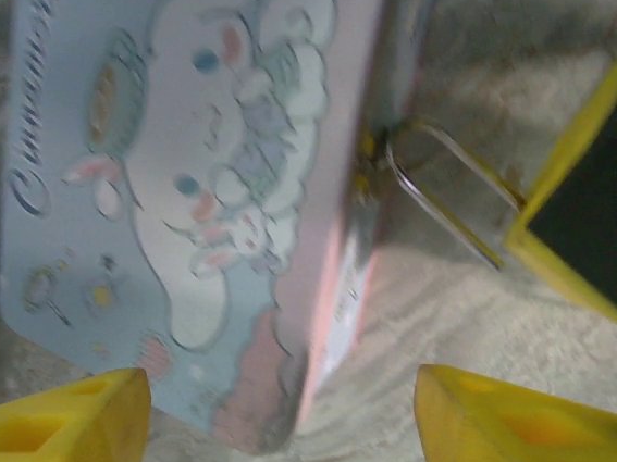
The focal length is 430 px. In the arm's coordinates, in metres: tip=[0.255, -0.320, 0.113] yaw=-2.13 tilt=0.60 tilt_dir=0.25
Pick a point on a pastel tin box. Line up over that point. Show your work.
Pastel tin box: at (187, 101)
Spot straight below the gripper: (320, 356)
Gap right in the image ≈ -0.037 m
Gap up in the image ≈ 0.070 m
Image right, in the arm's axes = (cos(yaw), sin(yaw)) = (cos(-2.13), sin(-2.13)) = (-0.531, -0.848)
Image up, in the arm's axes = (-sin(yaw), cos(yaw)) = (0.848, -0.531)
Move = gap right × image right + gap up × image up = -0.037 × (-0.531, -0.848) + 0.070 × (0.848, -0.531) = (0.079, -0.006) m
New position = tip + move = (0.255, -0.320) + (0.079, -0.006) = (0.334, -0.326) m
Distance to move = √(0.079² + (-0.006)²) = 0.079 m
Lined up before moving (within 0.02 m)? 0.079 ≥ 0.02, so no
